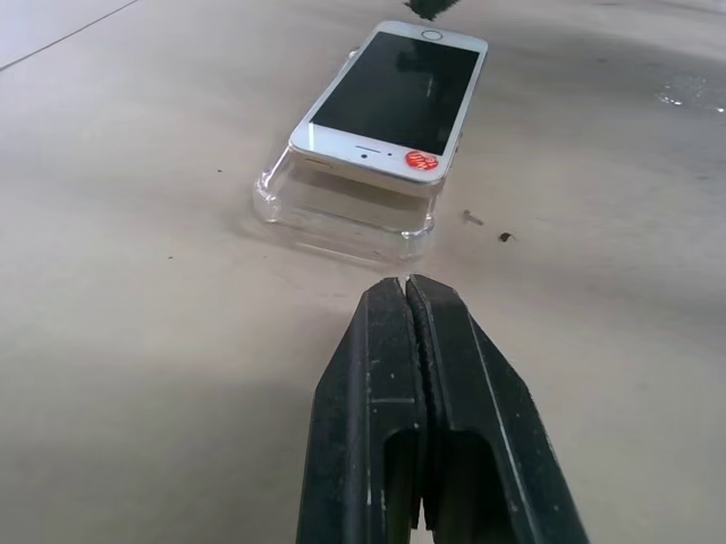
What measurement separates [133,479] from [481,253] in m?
0.108

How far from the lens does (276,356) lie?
0.108m

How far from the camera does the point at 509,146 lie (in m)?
0.181

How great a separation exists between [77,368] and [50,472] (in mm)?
23

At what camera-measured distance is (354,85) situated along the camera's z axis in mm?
175

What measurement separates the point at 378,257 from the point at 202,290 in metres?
0.051

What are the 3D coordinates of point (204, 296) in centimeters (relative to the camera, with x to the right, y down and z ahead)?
(-4.2, 0.6, 11.8)

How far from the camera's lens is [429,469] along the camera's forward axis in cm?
6.1

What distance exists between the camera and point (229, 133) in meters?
0.166

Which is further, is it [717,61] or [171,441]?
[717,61]

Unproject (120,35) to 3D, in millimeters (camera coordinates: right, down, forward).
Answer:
(-115, -114, 211)

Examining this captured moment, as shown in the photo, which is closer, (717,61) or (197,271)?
(197,271)

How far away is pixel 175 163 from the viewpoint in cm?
15.3

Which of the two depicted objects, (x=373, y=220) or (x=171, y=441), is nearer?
(x=171, y=441)

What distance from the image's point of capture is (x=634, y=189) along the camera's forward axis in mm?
170

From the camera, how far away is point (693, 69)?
0.250m

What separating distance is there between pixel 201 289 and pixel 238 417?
0.040 metres
